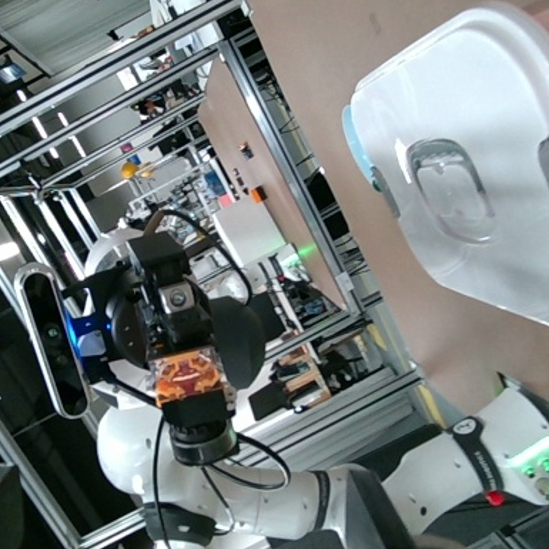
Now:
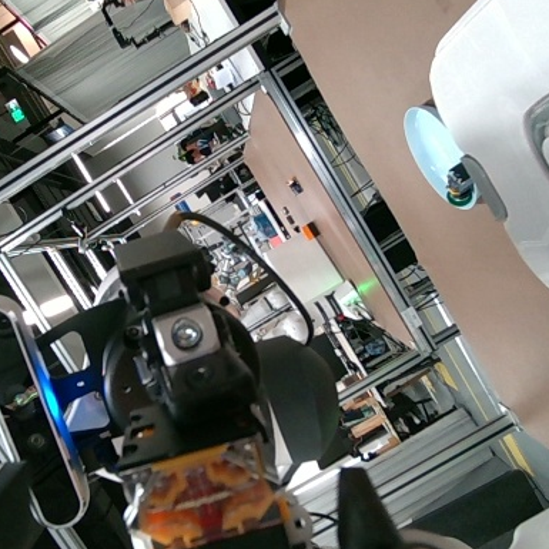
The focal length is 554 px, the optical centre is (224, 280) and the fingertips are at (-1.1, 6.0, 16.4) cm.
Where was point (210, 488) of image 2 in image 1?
[189, 371]
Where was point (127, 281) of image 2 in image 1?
[143, 267]
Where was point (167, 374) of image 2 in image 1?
[167, 317]
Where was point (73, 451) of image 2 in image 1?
[86, 369]
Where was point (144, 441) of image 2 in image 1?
[159, 348]
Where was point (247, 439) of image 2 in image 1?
[208, 348]
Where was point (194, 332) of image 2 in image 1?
[181, 297]
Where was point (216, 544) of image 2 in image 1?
[190, 397]
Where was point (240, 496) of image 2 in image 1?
[203, 375]
